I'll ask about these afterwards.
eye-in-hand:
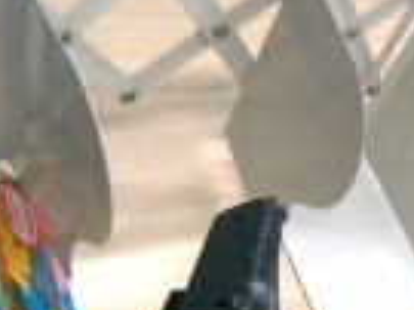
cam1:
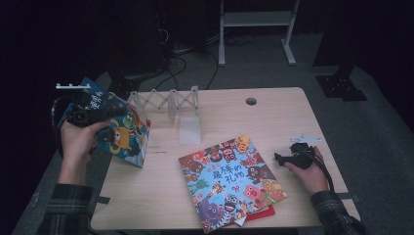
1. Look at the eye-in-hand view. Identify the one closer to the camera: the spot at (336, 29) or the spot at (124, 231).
the spot at (336, 29)
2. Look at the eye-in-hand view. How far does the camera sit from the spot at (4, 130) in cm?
32.2 centimeters
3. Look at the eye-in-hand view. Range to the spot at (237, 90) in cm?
45.6 centimeters
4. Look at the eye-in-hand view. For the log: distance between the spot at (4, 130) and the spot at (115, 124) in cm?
10.0 centimeters
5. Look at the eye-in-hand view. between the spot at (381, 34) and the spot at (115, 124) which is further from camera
the spot at (381, 34)
